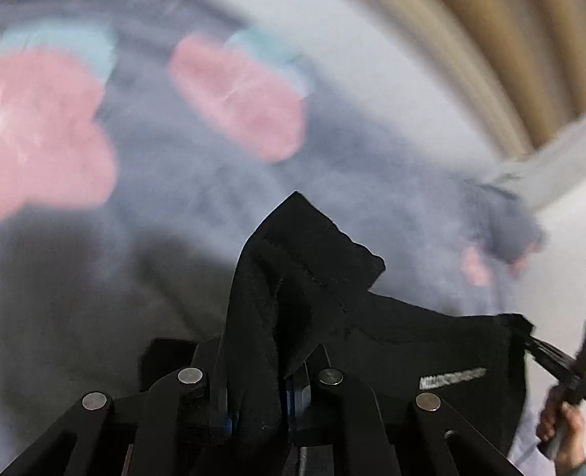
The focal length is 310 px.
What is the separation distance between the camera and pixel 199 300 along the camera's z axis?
9.00 inches

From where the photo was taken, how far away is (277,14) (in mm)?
402

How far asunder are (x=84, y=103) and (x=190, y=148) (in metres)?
0.112

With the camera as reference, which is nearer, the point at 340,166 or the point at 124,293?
the point at 124,293

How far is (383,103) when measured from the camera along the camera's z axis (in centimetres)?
58.0

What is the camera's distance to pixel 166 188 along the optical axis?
24.8 cm

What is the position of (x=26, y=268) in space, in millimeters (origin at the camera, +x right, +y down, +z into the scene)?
(-168, 20, 148)

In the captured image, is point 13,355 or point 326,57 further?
point 326,57

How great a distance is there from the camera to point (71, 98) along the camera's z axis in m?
0.210

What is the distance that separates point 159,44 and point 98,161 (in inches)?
7.58

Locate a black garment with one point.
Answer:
[398, 342]

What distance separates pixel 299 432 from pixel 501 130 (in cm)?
84.4

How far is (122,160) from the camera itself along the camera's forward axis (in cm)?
22.8

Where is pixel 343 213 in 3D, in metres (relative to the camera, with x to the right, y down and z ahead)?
(0.066, -0.033, 0.414)

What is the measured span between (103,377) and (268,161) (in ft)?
0.912

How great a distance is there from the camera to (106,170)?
8.49 inches

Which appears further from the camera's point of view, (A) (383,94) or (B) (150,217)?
(A) (383,94)

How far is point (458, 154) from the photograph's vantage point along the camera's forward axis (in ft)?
2.393
